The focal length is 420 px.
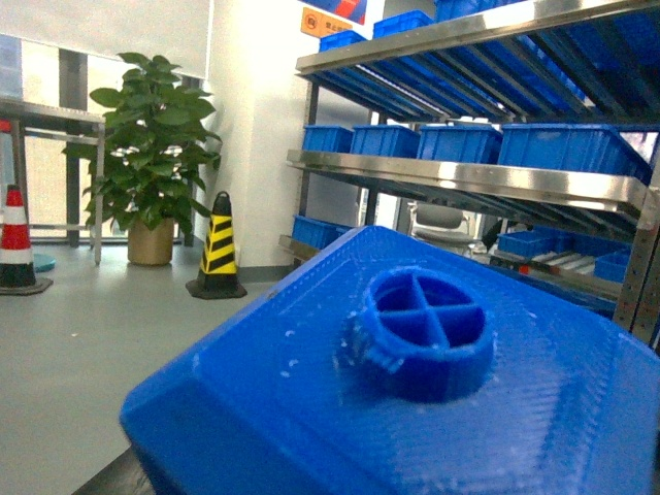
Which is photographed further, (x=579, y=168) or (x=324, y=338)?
(x=579, y=168)

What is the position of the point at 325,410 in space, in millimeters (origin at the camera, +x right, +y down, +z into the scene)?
(-2, 25, 68)

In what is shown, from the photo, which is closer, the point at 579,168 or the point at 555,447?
the point at 555,447

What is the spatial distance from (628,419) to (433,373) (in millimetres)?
38

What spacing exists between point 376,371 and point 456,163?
1672 mm

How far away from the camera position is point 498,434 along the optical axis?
6.7 cm

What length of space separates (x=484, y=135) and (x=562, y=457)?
5.528ft

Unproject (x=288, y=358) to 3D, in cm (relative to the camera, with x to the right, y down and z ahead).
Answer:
(-1.0, 1.9, 7.7)

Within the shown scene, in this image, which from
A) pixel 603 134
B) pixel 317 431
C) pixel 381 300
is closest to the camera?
pixel 317 431

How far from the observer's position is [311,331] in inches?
3.26

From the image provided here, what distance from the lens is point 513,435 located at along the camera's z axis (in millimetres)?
68

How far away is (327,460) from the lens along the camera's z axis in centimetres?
6.2

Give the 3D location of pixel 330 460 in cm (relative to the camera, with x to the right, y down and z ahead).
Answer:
(-0.1, 3.0, 6.2)

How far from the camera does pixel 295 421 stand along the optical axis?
66mm

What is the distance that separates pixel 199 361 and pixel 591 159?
1.492 m

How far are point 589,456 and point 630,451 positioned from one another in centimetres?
1.1

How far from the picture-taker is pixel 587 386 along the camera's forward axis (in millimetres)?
78

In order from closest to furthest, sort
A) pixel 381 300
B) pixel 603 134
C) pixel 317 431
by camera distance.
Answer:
pixel 317 431 < pixel 381 300 < pixel 603 134

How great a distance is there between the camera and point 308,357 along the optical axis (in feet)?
0.253

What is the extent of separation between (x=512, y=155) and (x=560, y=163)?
18.0cm

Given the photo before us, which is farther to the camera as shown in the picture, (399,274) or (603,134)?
(603,134)

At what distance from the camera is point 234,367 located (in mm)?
73

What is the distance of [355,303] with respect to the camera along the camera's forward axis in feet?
0.296
